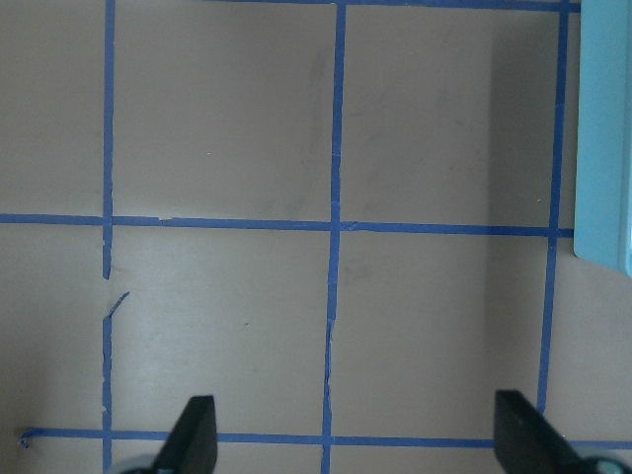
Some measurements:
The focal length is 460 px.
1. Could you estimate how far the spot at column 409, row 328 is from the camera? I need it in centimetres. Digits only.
50.7
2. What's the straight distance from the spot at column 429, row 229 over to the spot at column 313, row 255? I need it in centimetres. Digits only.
12.9
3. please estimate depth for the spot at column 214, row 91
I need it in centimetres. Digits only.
48.9
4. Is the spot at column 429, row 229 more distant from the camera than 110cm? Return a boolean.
false
